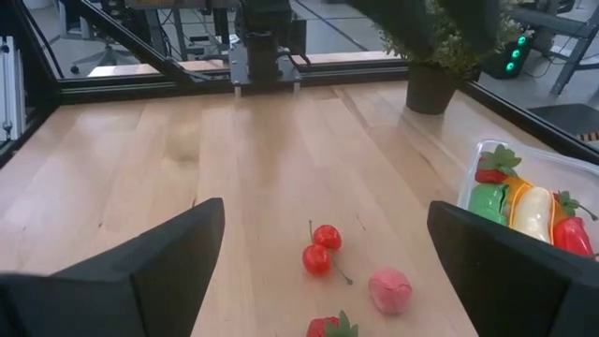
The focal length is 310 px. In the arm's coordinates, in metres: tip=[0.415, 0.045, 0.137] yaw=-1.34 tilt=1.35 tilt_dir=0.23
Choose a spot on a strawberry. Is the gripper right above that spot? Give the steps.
Strawberry: pixel (498, 162)
Going straight down, the gripper lands: below the picture
Offset right in the picture ~ 0.193 m
Offset up in the picture ~ 0.179 m
Picture right, in the arm's axes = (cos(yaw), sin(yaw)) = (cos(-1.34), sin(-1.34)) = (0.229, -0.973)
Picture up, in the arm's axes = (-sin(yaw), cos(yaw)) = (0.973, 0.229)
Move = offset right * picture right + offset up * picture up = 0.193 * (0.229, -0.973) + 0.179 * (0.973, 0.229) = (0.218, -0.147) m
Goal = tip + move = (0.415, 0.045) + (0.218, -0.147) = (0.633, -0.102) m
Distance to move = sqrt(0.218**2 + (-0.147)**2) = 0.263 m
Lined up (within 0.02 m)? 0.263 >= 0.02, so no
